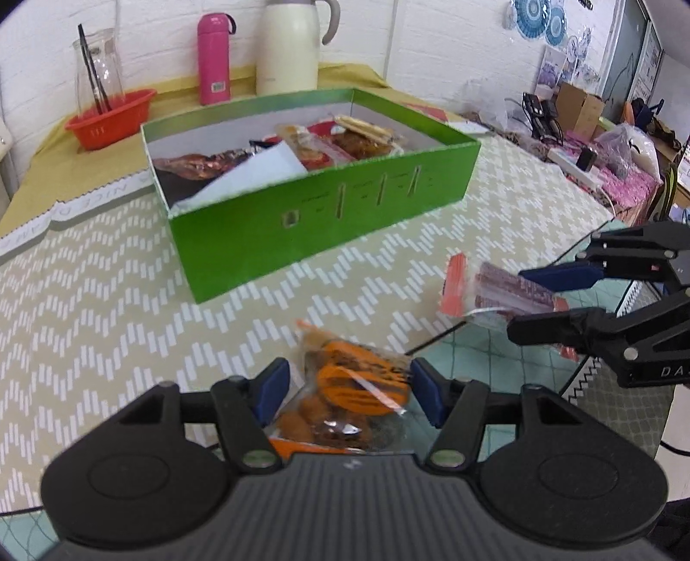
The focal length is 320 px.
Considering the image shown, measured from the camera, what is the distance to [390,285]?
22.3 cm

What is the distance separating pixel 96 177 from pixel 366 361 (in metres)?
0.418

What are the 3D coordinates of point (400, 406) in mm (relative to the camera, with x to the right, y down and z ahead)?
(18, 48, 123)

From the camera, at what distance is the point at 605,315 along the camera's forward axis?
0.117 meters

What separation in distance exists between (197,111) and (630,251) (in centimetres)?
39.8

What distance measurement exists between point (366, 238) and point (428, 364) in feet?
0.466

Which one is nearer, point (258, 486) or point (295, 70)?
point (258, 486)

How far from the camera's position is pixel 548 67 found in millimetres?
1007

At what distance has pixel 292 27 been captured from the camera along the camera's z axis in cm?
45.4

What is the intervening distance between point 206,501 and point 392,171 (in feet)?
0.735

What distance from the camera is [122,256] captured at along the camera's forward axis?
0.212 meters

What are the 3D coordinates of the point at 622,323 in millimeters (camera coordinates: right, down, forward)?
(120, 16, 106)

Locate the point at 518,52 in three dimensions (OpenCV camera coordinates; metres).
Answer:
(0.637, -0.921, 0.885)

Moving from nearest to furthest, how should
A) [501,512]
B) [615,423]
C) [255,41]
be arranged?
1. [501,512]
2. [615,423]
3. [255,41]

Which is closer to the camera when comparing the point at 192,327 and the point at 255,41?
the point at 192,327

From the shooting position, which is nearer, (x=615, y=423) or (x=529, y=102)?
(x=615, y=423)

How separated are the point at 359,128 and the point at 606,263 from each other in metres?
0.255

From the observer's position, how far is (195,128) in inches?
11.20

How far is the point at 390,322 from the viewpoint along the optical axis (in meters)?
0.201

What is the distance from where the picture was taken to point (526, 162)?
1.488 feet

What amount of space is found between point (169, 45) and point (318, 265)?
61.4 centimetres

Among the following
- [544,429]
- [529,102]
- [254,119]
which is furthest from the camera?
[529,102]

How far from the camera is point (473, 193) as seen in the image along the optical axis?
0.335 meters
